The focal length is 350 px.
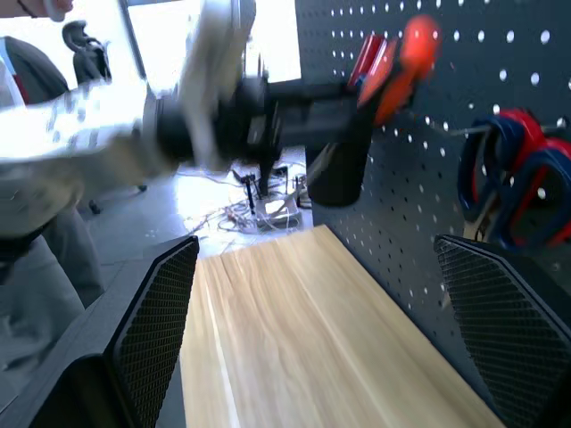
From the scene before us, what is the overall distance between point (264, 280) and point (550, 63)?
42.9cm

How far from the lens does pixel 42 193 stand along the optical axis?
0.214 m

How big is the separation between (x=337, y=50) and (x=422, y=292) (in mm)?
311

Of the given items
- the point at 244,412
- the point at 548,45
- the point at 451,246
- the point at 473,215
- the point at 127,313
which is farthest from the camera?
the point at 244,412

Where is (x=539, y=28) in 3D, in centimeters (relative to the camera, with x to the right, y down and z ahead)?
(14.8, -10.6, 19.9)

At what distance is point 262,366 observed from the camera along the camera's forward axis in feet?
1.325

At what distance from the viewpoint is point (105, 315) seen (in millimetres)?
64

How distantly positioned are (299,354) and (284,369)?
2.6 centimetres

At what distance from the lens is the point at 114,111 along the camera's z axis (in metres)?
0.201

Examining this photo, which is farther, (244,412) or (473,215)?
(244,412)

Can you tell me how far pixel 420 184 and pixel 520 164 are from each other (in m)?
0.145

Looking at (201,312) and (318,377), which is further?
(201,312)

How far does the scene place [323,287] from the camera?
50.8cm

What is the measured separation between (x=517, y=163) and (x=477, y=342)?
155 millimetres

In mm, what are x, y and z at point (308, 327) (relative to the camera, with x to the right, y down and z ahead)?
(35, 145, 445)

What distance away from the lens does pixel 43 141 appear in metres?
0.197

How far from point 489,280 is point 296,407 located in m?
0.335

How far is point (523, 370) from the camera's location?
69 millimetres

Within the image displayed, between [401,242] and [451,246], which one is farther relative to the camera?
[401,242]

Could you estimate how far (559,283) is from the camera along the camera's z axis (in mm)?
222

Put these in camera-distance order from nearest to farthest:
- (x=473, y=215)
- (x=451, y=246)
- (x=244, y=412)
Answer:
(x=451, y=246)
(x=473, y=215)
(x=244, y=412)

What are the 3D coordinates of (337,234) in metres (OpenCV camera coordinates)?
(0.099, 0.035, 0.614)

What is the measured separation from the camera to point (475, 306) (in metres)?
0.086
